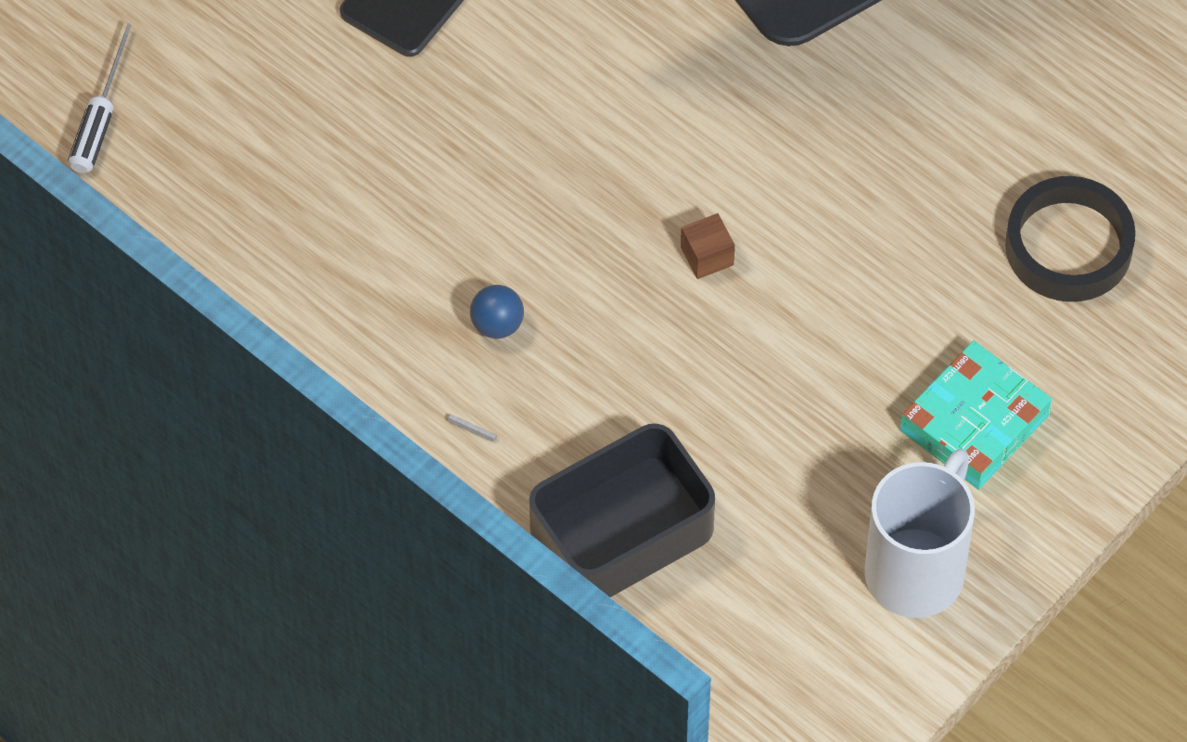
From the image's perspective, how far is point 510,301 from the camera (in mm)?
3363

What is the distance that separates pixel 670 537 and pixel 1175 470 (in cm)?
37.6

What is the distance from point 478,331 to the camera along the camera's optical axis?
3.376m

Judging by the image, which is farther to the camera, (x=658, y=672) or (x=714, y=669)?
(x=714, y=669)

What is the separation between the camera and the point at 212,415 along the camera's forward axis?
9.526 feet

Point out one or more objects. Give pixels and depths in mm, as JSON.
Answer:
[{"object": "mug", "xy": [920, 537], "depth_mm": 3306}, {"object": "box", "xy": [976, 413], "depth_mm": 3329}]

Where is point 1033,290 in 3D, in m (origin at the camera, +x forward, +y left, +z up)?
(3.409, -0.325, 0.059)

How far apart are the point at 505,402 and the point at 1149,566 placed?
825mm

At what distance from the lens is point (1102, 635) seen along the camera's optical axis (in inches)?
154.99

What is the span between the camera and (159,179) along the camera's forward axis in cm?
345.7

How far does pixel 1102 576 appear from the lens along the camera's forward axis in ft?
13.005

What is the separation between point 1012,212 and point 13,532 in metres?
0.777

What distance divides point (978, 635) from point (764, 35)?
1.722 ft

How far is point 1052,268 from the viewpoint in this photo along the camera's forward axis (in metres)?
3.418

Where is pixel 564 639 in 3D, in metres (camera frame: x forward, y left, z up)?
(2.733, 0.017, -0.159)

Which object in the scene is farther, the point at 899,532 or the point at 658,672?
the point at 899,532

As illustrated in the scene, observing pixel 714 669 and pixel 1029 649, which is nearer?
pixel 714 669

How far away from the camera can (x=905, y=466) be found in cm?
322.4
